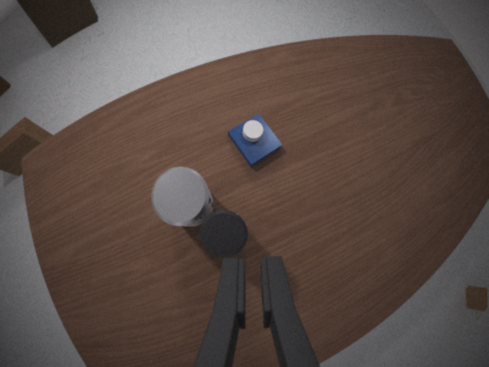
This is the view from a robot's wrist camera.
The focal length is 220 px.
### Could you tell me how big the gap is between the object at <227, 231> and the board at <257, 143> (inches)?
3.7 in

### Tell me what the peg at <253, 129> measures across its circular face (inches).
1.3 in

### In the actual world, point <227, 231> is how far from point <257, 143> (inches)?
7.7 in

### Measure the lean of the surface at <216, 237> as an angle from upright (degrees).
90°

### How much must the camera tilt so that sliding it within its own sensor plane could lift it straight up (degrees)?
78°

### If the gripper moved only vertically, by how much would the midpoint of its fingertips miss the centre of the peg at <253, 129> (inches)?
7.3 in

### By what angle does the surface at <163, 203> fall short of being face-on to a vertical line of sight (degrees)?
0°

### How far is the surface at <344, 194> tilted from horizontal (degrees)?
0°

